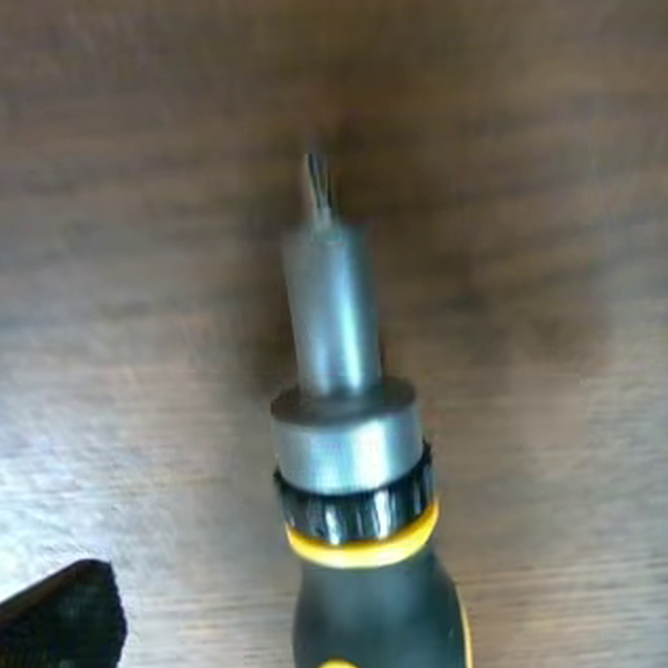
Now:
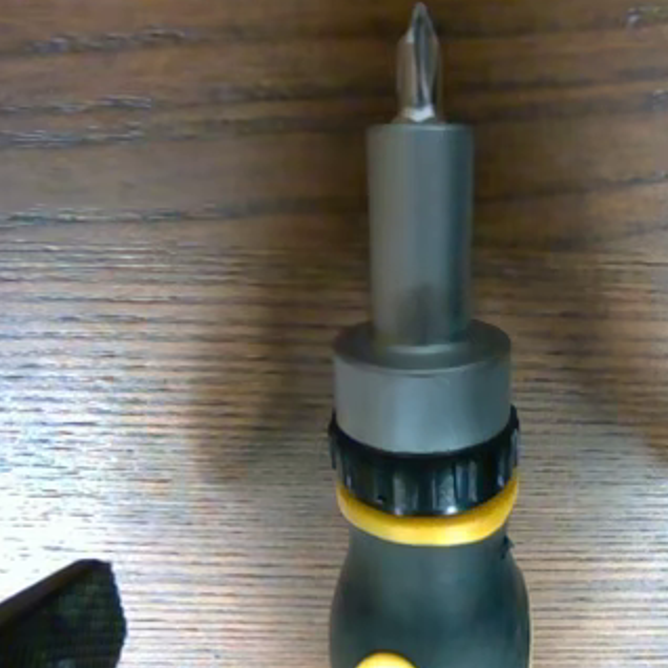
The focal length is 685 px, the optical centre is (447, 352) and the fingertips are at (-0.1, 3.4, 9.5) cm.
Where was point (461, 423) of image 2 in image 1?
[379, 463]
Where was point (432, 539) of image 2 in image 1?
[366, 562]
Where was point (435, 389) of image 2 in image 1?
[354, 437]
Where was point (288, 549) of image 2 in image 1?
[258, 581]
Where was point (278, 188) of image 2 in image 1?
[217, 282]
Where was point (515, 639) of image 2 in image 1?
[449, 640]
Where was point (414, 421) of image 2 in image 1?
[339, 465]
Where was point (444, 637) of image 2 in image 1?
[384, 643]
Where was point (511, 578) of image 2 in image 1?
[442, 588]
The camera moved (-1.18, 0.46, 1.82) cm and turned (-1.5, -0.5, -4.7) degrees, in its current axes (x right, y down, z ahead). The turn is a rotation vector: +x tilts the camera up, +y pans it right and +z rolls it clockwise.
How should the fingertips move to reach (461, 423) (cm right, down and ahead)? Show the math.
In image 1: (379, 463)
Lens distortion: small
Corrected for the turn = (379, 463) rotated by (1.5, 0.5, 4.7) degrees = (377, 439)
Disparity in x = 377 − 461 = -84 px
Pixels from centre = 377 − 447 = -70 px
Depth = (focal length × move right − pixels from centre × move ahead) ÷ disparity = (685 × (-1.18) − (-70) × 1.82) ÷ (-84) = (-808.3 − (-127.4)) ÷ (-84) = -680.9 ÷ (-84) = 8.1 cm
Right of the camera = (x − centre x) × depth ÷ focal length = (461 − 447) × 8.1 ÷ 685 = 0.2 cm
Down from the camera = (y − centre y) × depth ÷ focal length = (423 − 352) × 8.1 ÷ 685 = 0.8 cm
Offset = (right, down, depth) − fingertips = (0.2, 0.8, 8.1) − (-0.1, 3.4, 9.5) = (0.3, -2.6, -1.4) cm
If I closed now, would that point be between the fingertips? no
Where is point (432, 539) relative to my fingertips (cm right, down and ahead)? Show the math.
In image 1: (366, 562)
Lens distortion: small
Corrected for the turn = (366, 562) rotated by (1.5, 0.5, 4.7) degrees = (357, 535)
Disparity in x = 357 − 432 = -75 px
Pixels from centre = 357 − 447 = -90 px
Depth = (focal length × move right − pixels from centre × move ahead) ÷ disparity = (685 × (-1.18) − (-90) × 1.82) ÷ (-75) = (-808.3 − (-163.8)) ÷ (-75) = -644.5 ÷ (-75) = 8.6 cm
Right of the camera = (x − centre x) × depth ÷ focal length = (432 − 447) × 8.6 ÷ 685 = -0.2 cm
Down from the camera = (y − centre y) × depth ÷ focal length = (539 − 352) × 8.6 ÷ 685 = 2.3 cm
Offset = (right, down, depth) − fingertips = (-0.2, 2.3, 8.6) − (-0.1, 3.4, 9.5) = (-0.1, -1.1, -0.9) cm
If I closed now, would that point be between the fingertips? maybe
